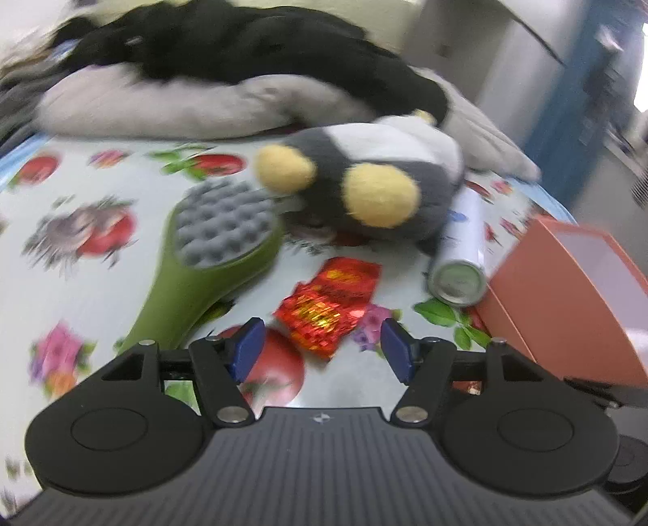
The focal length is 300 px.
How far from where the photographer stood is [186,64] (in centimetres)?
38.6

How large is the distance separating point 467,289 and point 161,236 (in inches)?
11.47

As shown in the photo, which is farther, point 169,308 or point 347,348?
point 347,348

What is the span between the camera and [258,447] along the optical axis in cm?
4.9

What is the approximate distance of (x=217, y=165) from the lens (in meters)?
0.342

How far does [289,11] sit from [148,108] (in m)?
0.483

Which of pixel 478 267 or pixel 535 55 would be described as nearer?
pixel 478 267

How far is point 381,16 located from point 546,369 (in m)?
1.922

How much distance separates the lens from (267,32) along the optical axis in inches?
15.49

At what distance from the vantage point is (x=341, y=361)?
0.691 ft

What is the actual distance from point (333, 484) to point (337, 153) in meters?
0.265

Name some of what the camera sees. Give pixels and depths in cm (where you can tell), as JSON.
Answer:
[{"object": "orange box", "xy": [567, 291], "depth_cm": 19.7}, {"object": "green massage brush", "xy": [211, 251], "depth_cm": 19.8}, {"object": "shiny red foil wrapper", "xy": [328, 299]}, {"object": "grey-and-white plush penguin", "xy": [364, 178], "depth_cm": 21.6}]

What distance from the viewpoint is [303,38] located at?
38.8 centimetres

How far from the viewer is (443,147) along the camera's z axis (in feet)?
1.133

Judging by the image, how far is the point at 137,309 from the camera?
0.190 meters

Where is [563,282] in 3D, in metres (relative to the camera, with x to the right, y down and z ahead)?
(0.208, 0.024, 0.202)

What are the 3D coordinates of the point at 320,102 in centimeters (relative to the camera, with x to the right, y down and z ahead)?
(-0.3, -22.8, 41.4)
